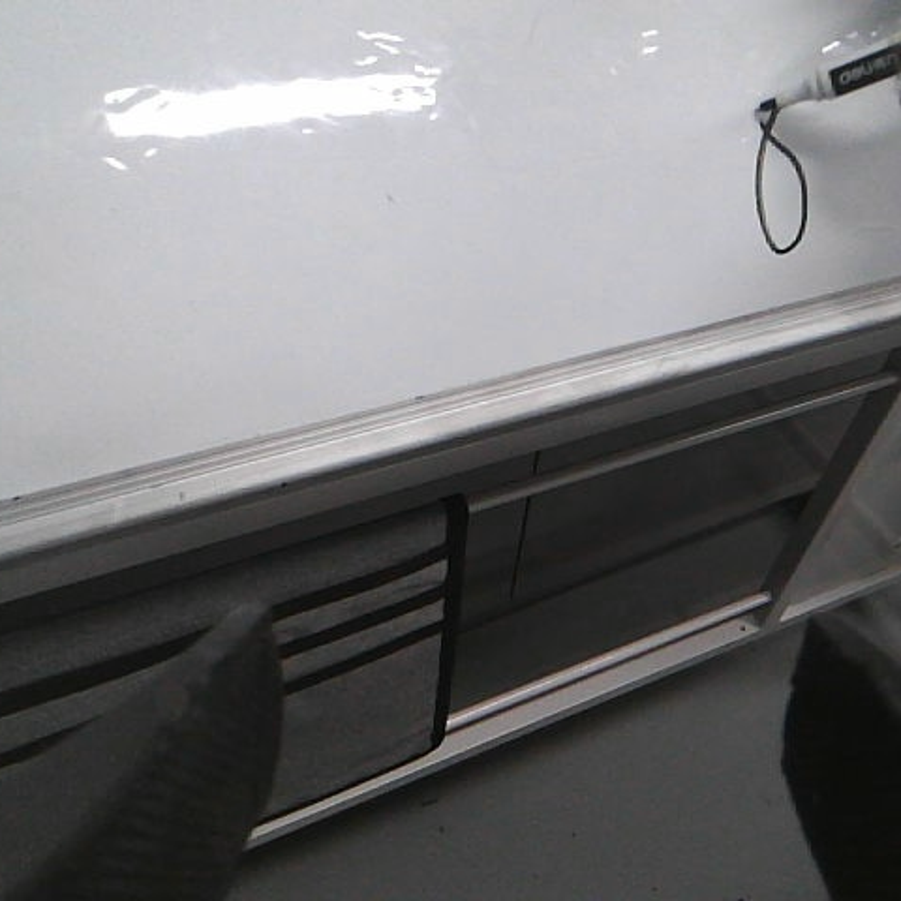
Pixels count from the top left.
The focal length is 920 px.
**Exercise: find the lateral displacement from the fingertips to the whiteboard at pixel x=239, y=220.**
My estimate is 9.7 centimeters left.

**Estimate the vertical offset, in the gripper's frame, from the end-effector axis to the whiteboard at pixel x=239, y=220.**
It's 2.4 centimeters up.

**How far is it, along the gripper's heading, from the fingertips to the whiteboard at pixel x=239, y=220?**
It's 21.4 centimeters.

